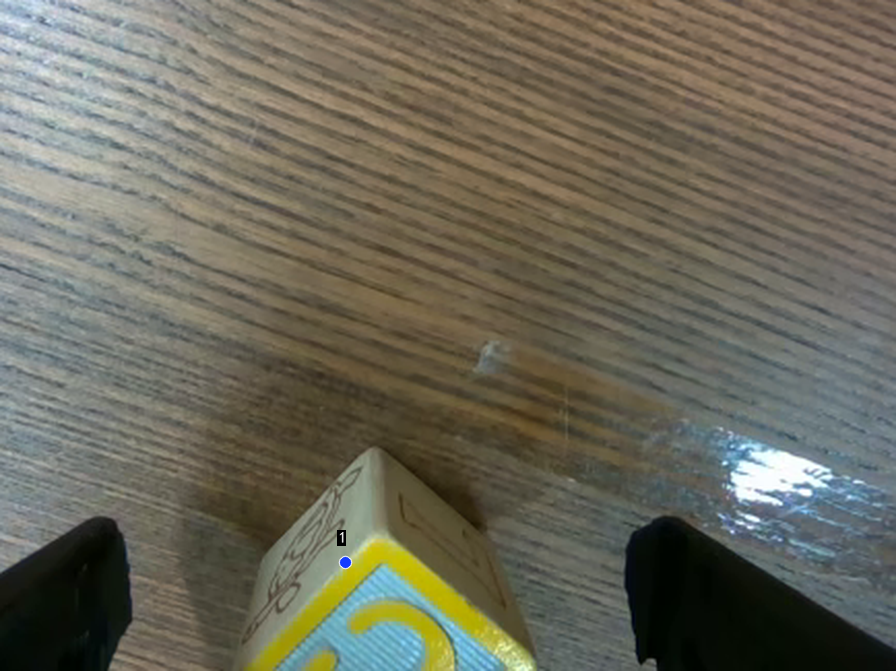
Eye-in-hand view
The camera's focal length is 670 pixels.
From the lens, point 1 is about 0.083 metres away.
